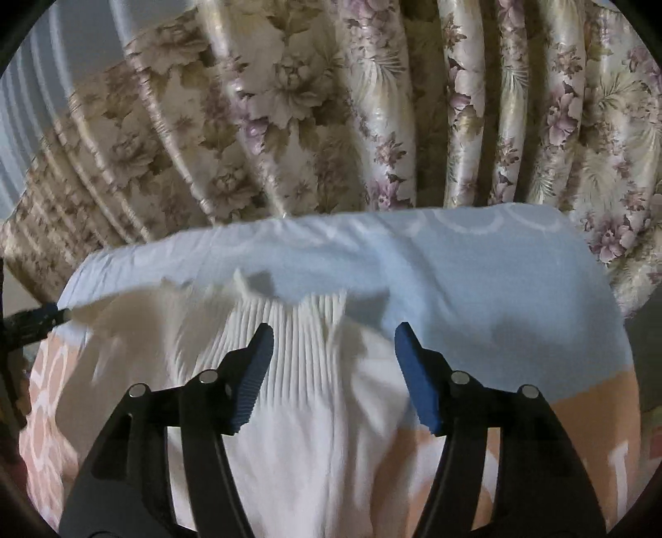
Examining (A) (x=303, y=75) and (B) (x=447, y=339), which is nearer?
(B) (x=447, y=339)

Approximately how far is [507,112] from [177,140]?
62.3 cm

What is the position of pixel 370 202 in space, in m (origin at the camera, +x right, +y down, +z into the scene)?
(0.081, -0.128, 0.511)

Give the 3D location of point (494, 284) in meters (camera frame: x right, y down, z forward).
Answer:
(0.153, 0.018, 0.205)

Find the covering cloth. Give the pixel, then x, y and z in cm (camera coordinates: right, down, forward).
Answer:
(517, 289), at (17.6, 2.4, 19.4)

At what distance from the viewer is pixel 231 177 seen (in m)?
0.548

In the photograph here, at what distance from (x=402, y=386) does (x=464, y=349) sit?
5.8 cm

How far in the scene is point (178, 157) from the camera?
44.9cm

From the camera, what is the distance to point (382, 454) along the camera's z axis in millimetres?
140

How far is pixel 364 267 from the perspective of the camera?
0.250m

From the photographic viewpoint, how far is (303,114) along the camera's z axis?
15.71 inches

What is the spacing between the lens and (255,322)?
226 mm

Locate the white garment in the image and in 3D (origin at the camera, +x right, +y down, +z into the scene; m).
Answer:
(297, 372), at (-0.026, 0.084, 0.186)

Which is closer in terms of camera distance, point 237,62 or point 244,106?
point 237,62

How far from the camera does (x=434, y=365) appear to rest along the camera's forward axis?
8.3 cm

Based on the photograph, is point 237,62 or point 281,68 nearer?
point 237,62

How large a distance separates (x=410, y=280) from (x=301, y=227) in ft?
0.500

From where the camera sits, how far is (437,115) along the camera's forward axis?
1.244ft

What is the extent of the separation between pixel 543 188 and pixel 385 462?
0.503m
